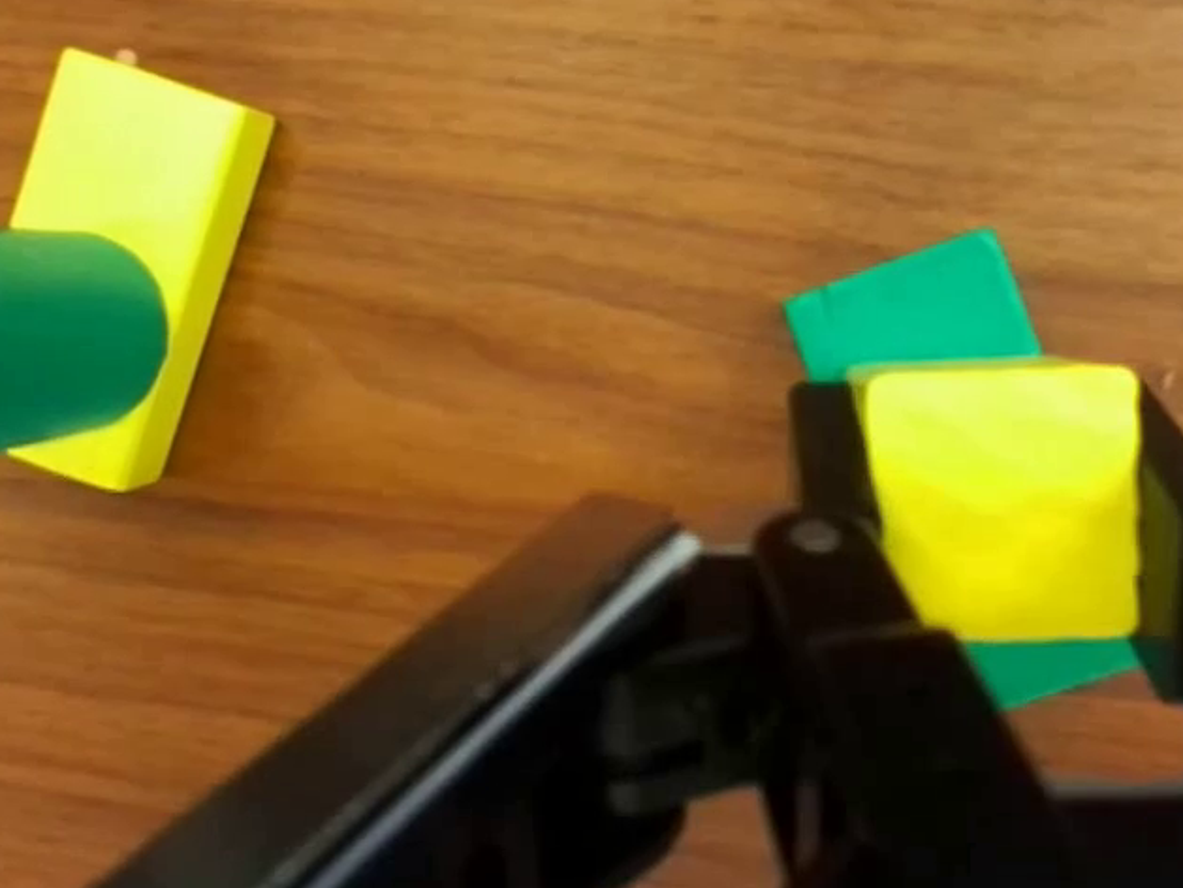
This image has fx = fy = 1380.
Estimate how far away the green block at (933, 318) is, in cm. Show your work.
Physical size: about 2.9 cm
Endpoints: (804, 366), (1017, 287)
Apparent size = sqrt((1017 - 804)^2 + (366 - 287)^2) = 227 px
Depth = focal length * physical size / apparent size = 1380 * 2.9 / 227 = 17.6 cm
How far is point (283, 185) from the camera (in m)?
0.217
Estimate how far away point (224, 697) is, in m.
0.219
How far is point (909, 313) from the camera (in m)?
0.179
